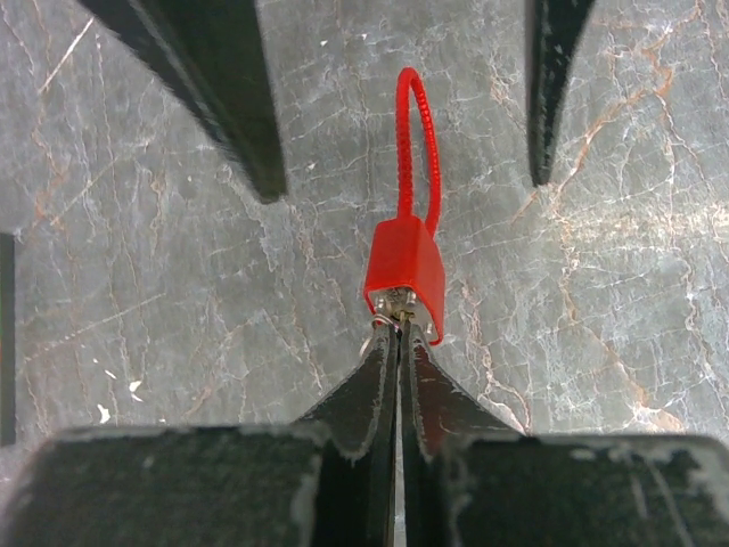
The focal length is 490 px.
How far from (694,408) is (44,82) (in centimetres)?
41.7

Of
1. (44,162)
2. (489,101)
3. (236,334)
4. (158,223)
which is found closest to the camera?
(489,101)

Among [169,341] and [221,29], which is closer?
[221,29]

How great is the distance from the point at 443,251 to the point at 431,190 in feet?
0.104

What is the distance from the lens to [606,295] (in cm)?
22.5

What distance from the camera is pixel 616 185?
0.229 m

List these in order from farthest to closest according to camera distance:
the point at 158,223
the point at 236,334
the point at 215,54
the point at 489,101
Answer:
the point at 158,223
the point at 236,334
the point at 489,101
the point at 215,54

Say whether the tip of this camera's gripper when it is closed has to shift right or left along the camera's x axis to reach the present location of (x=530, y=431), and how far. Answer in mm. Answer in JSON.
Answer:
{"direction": "right", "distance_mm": 68}

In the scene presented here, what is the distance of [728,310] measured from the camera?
20.9 centimetres

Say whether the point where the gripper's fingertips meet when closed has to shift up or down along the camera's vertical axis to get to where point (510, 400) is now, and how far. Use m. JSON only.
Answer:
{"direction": "down", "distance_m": 0.042}

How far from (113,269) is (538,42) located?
0.911 ft

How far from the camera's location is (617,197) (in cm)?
22.8

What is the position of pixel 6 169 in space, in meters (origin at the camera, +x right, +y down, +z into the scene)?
(-0.228, -0.067, 0.333)

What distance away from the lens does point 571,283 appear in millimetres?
230

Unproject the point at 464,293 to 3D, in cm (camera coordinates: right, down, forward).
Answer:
(5.0, 1.0, 24.4)

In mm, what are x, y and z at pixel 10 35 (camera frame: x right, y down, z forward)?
(-233, -157, 346)

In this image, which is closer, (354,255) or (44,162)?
(354,255)

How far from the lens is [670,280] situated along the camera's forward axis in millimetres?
218

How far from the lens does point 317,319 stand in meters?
0.264

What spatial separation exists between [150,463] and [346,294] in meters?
0.227

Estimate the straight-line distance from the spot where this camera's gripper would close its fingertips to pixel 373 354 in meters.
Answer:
0.034

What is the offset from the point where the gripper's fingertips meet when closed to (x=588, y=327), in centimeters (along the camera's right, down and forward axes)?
(9.5, 0.7, 7.7)

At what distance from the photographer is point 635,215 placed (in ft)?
0.738

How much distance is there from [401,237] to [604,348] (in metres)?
0.129

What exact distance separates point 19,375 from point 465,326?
26.8 centimetres

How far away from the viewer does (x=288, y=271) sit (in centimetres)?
27.1

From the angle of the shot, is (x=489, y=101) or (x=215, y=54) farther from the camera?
(x=489, y=101)
